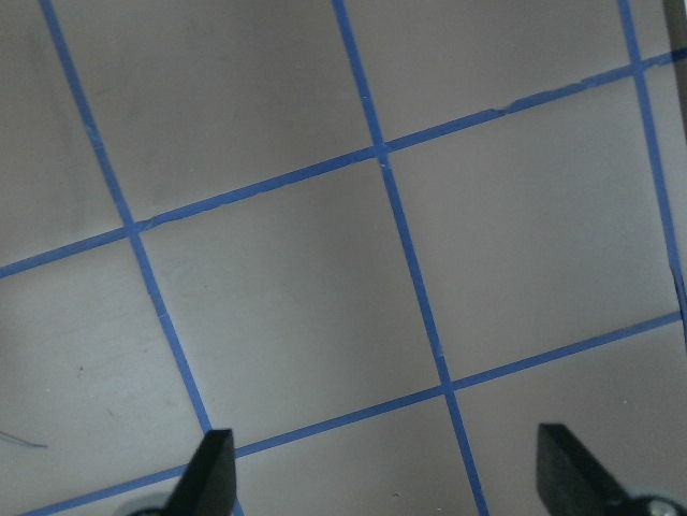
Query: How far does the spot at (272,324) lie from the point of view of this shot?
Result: roughly 480 millimetres
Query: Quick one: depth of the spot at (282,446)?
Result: roughly 503 millimetres
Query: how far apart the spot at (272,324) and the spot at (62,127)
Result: roughly 257 millimetres
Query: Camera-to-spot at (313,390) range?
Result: roughly 494 millimetres
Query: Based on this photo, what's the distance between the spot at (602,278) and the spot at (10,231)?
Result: roughly 559 millimetres
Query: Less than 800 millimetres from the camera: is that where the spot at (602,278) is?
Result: yes
